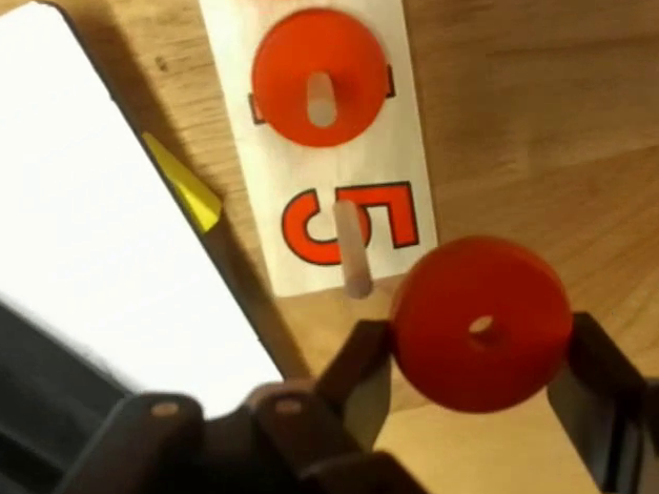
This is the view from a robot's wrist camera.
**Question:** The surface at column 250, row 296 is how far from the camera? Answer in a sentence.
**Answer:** The z-distance from the camera to the surface at column 250, row 296 is 25.6 centimetres.

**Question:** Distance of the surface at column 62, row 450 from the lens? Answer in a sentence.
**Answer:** In camera coordinates, the surface at column 62, row 450 has a depth of 23.1 centimetres.

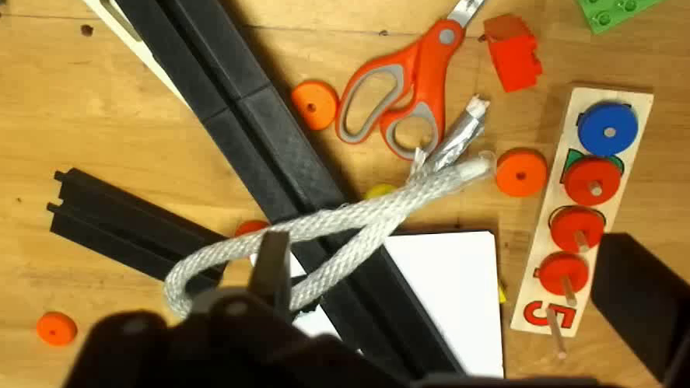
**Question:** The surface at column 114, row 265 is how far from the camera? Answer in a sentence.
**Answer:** The z-distance from the camera to the surface at column 114, row 265 is 53.0 centimetres.

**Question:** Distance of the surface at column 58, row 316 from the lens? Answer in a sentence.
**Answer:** In camera coordinates, the surface at column 58, row 316 has a depth of 56.6 centimetres.

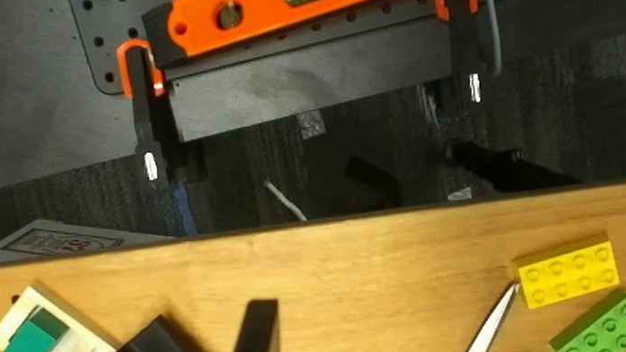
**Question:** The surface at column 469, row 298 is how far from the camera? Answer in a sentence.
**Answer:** The z-distance from the camera to the surface at column 469, row 298 is 46.9 centimetres.

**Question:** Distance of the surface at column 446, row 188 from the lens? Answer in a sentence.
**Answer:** In camera coordinates, the surface at column 446, row 188 has a depth of 139.3 centimetres.

